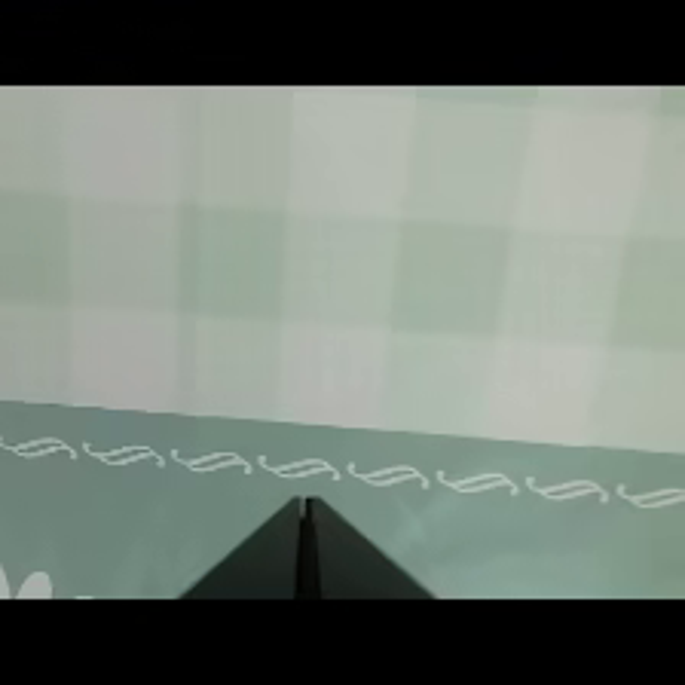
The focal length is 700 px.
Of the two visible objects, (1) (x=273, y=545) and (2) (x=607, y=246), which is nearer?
(1) (x=273, y=545)

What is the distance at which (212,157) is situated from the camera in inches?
10.02

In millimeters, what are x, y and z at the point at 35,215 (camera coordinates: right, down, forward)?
(-99, -62, 264)

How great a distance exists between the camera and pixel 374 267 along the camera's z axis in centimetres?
26.8

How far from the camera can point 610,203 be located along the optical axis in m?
0.256

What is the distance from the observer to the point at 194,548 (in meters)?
0.308

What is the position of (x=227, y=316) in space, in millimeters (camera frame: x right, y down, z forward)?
(-27, -25, 275)

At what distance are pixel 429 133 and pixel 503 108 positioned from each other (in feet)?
0.085

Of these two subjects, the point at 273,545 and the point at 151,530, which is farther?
the point at 151,530

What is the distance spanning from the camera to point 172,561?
31.0 centimetres

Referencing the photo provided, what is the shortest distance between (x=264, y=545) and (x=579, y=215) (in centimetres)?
17.9

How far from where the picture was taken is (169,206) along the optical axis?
0.261 m

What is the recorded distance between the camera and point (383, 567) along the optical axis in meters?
0.145

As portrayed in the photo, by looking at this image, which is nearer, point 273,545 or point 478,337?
point 273,545

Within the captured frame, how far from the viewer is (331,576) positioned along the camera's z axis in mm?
144

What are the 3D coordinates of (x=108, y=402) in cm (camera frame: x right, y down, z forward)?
(-7.8, 0.9, 28.9)

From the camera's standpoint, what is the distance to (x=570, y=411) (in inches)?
11.16

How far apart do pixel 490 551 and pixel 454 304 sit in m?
0.111

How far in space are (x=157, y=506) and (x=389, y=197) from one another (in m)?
0.160

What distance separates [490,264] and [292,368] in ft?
0.284

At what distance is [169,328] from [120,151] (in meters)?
0.068
